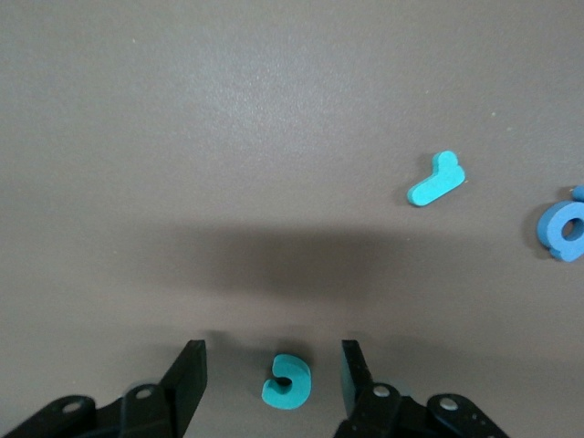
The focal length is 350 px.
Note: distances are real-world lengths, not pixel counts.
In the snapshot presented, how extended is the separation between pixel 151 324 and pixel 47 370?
58 millimetres

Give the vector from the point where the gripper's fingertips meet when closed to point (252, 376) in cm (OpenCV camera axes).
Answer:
(-1.1, 1.4, 1.0)

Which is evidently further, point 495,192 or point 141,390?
point 495,192

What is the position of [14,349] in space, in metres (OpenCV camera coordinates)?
(-0.138, 0.062, 0.173)

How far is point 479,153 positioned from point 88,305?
0.198 meters

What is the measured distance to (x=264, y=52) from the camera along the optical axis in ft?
0.507

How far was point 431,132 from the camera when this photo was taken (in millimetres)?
159

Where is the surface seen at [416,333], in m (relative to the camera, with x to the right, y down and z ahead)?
(0.059, 0.054, 0.171)

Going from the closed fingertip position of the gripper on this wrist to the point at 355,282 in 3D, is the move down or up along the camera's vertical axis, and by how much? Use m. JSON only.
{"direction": "up", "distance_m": 0.034}

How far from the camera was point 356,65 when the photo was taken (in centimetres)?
15.5

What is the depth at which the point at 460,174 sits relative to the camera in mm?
154

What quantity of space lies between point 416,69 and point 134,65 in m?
0.125

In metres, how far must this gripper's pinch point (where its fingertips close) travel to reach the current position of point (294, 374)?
0.015

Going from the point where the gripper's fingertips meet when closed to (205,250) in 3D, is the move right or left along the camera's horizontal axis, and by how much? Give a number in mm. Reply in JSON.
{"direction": "left", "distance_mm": 31}

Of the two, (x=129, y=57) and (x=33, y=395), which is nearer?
(x=129, y=57)

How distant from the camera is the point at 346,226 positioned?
6.48 inches

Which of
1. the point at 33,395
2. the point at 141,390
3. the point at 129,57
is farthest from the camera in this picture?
the point at 33,395

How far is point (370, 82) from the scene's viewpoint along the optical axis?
156 mm

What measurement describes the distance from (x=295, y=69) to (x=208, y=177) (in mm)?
62

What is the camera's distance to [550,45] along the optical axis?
0.503ft

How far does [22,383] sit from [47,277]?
57mm

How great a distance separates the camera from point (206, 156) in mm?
160

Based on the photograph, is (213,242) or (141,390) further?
(213,242)

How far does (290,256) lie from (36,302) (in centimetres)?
12.5

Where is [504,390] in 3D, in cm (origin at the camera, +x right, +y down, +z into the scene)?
(10.5, 8.4, 17.5)

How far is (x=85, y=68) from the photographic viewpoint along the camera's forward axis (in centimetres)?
15.6

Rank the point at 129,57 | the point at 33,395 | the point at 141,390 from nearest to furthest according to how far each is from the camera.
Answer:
the point at 141,390 < the point at 129,57 < the point at 33,395
